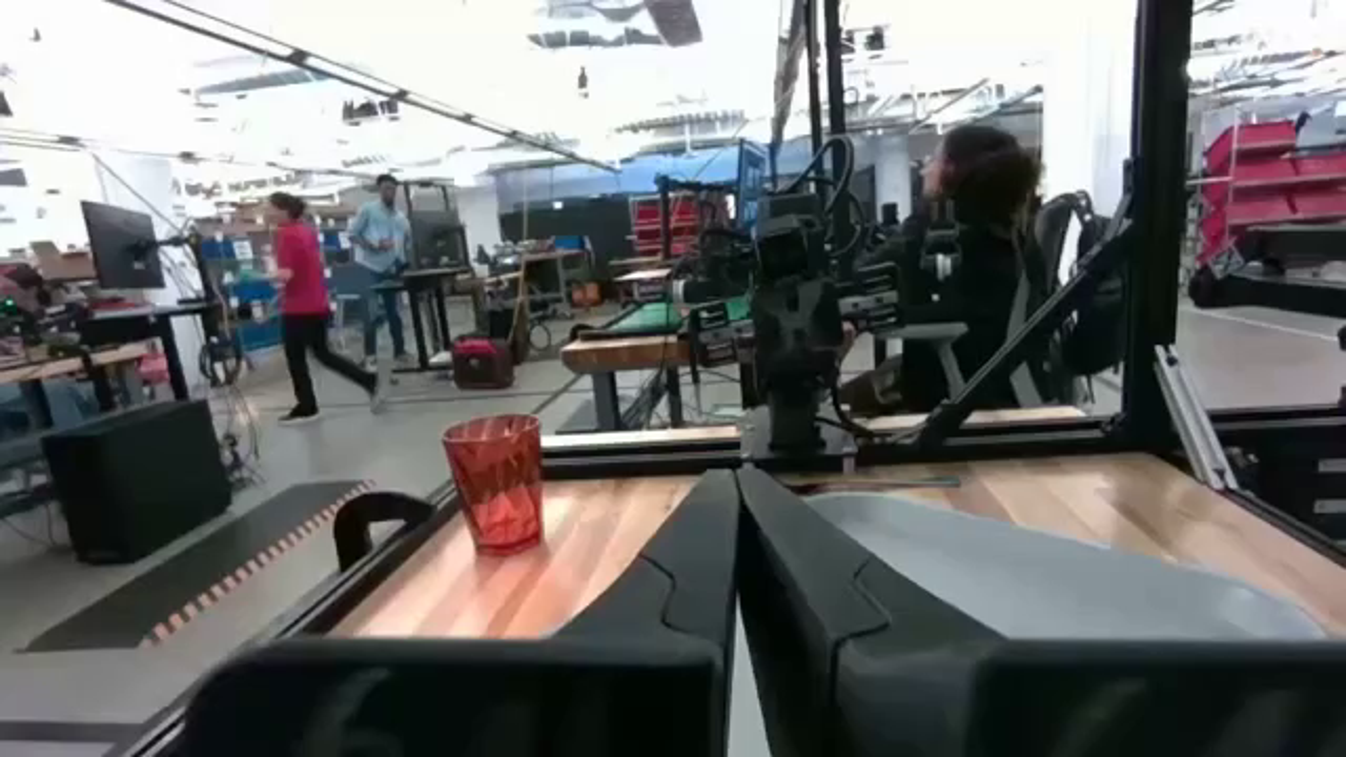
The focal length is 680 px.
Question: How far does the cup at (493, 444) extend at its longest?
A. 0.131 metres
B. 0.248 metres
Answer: A. 0.131 metres

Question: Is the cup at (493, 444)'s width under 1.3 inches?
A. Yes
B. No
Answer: B. No

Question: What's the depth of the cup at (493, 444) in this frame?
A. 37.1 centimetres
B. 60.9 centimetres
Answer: B. 60.9 centimetres

